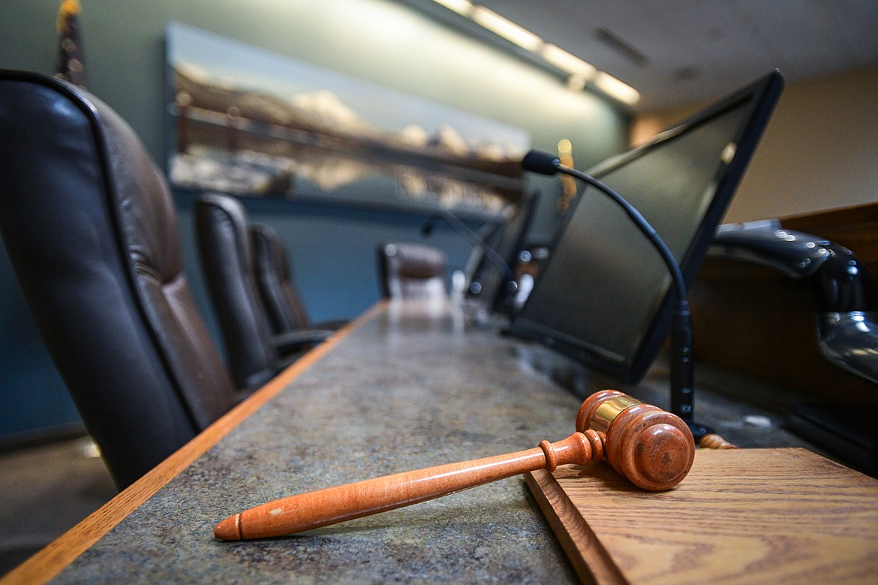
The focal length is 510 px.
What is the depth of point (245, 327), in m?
1.293
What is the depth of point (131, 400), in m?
0.520
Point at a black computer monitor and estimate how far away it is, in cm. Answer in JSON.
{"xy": [618, 260], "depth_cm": 61.5}
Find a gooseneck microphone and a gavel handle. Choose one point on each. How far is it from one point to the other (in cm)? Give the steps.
Gooseneck microphone: pixel (680, 287), depth ≈ 44.1 cm
Gavel handle: pixel (401, 488), depth ≈ 28.9 cm
Difference in the image plane ≈ 25.5 cm
Depth difference = 44.1 - 28.9 = 15.2 cm
Total distance = sqrt(difference in the image plane^2 + depth difference^2) = sqrt(25.5^2 + 15.2^2) = 29.7 cm
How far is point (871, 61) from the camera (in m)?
0.525
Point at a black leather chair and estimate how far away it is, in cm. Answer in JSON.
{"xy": [241, 295], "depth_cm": 131.5}
